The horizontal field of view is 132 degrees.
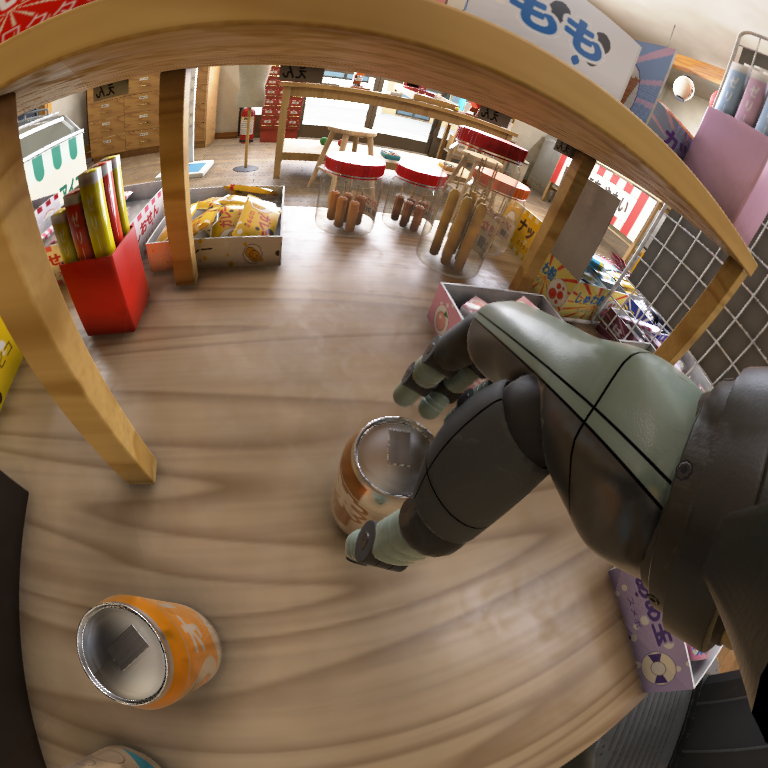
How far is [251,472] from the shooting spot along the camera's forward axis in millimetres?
268

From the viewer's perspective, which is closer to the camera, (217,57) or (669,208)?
(217,57)

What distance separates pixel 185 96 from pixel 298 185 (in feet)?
6.453

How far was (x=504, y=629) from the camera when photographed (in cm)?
22.0

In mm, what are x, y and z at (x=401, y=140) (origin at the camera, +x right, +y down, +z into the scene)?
(213, -2959, 3304)

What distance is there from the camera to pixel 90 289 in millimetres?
262

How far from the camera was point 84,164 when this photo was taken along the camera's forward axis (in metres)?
0.903

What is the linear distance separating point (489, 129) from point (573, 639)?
276.9 centimetres

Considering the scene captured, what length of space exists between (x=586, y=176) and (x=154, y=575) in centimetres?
71.3

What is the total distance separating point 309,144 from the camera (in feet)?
6.659

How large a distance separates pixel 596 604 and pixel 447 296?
39.8 cm

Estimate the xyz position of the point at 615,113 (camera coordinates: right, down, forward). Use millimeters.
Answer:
(94, -109, 79)

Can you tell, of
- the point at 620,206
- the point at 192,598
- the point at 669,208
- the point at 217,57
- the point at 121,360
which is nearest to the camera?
the point at 217,57

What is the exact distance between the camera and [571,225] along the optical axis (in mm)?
487

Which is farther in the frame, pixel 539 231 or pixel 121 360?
pixel 539 231

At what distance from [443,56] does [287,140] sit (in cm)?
279.2

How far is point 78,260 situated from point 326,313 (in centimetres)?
32.1

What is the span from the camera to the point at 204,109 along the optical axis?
2052 millimetres

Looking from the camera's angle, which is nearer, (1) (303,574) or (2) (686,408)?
(2) (686,408)

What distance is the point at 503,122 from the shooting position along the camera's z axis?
1.089ft

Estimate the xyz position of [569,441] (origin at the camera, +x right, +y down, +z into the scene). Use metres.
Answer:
(0.042, 0.013, 0.067)

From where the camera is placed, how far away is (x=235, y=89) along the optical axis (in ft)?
7.507

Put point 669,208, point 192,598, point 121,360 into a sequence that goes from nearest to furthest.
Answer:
point 192,598 < point 121,360 < point 669,208
